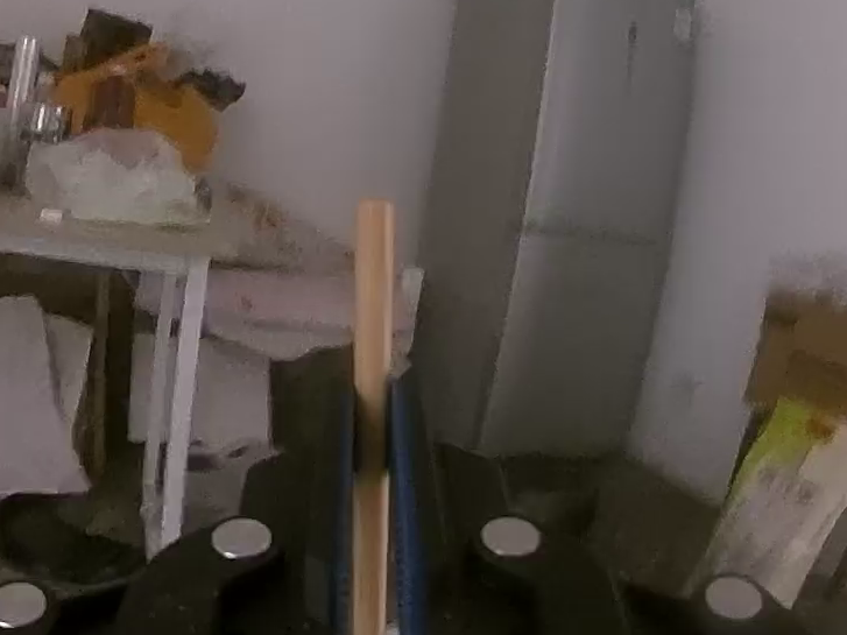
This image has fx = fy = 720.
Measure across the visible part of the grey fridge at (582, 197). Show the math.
Real size ≈ 81.2 cm
Opposite edges: (432, 174), (673, 212)
Apparent size = √((673 - 432)² + (212 - 174)²) = 244 px
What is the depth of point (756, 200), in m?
1.892
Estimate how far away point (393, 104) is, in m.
2.411
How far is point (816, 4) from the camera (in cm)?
171.3
